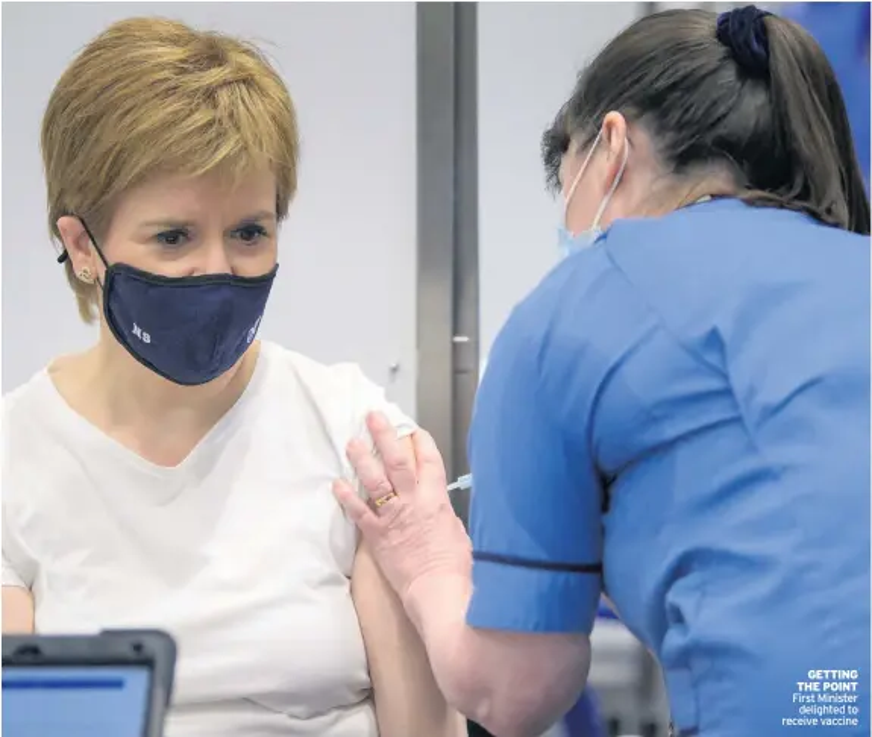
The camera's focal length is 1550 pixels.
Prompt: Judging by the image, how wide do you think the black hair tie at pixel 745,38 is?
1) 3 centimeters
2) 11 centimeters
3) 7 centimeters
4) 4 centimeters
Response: 4) 4 centimeters

